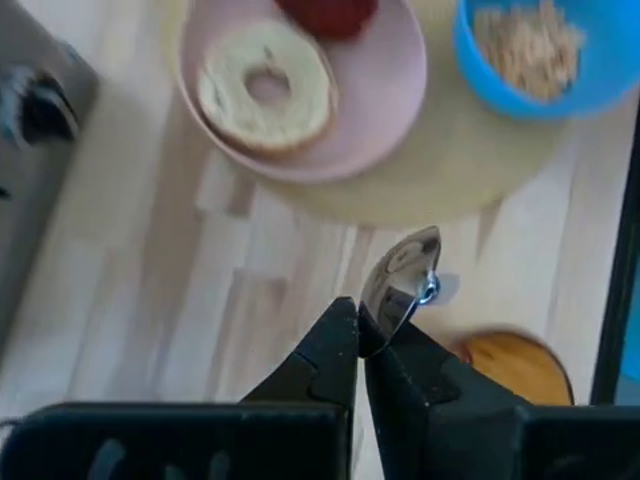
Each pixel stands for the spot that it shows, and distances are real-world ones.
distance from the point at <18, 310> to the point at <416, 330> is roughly 35.9 centimetres
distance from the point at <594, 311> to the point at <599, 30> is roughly 24.2 centimetres
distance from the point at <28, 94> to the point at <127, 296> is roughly 15.9 centimetres
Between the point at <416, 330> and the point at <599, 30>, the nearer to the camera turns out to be the point at <416, 330>.
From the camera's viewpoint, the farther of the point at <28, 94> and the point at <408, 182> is the point at <408, 182>.
